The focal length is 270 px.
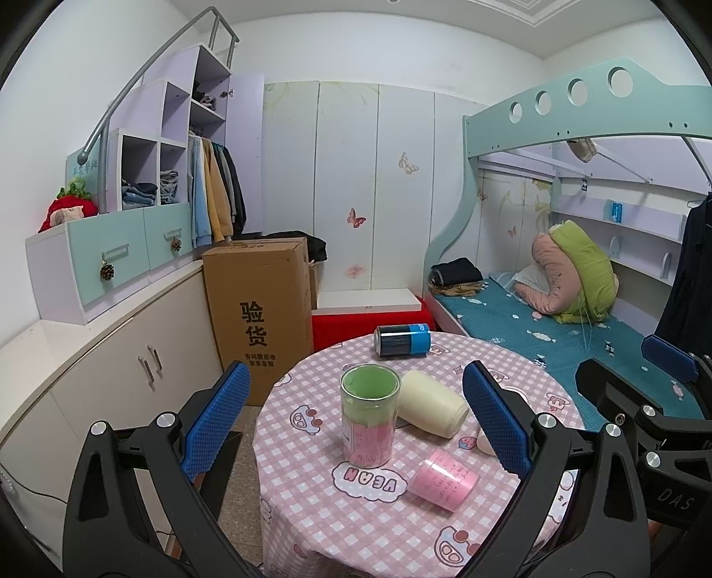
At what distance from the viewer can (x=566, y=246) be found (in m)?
1.299

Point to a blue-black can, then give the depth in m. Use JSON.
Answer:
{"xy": [403, 340], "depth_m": 0.546}

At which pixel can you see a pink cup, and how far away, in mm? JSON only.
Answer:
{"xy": [443, 480], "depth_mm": 230}

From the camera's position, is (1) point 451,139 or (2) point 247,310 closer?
(2) point 247,310

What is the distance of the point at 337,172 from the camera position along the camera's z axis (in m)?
1.667

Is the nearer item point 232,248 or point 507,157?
point 232,248

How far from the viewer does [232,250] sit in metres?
1.097

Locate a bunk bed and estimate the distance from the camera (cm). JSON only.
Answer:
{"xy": [556, 329], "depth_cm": 119.4}

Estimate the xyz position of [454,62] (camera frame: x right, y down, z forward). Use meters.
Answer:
(0.739, -1.693, 1.445)

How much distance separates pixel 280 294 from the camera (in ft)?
3.706

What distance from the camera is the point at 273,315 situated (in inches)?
45.57

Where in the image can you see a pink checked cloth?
(338, 525)

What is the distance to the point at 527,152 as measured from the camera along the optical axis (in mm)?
1297

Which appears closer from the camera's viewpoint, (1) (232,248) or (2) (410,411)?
(2) (410,411)

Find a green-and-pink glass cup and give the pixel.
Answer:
[370,418]

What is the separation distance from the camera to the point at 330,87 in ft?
4.822

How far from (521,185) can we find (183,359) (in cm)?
241.0

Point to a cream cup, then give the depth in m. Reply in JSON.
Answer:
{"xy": [432, 404], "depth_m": 0.347}

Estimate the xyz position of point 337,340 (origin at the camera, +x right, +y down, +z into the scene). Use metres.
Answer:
(-0.116, 0.319, 1.585)

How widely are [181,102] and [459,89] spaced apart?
182.5 centimetres

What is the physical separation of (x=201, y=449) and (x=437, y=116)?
2057mm

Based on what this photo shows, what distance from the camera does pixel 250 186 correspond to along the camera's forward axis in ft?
5.133

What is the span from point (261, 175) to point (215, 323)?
3.322 feet
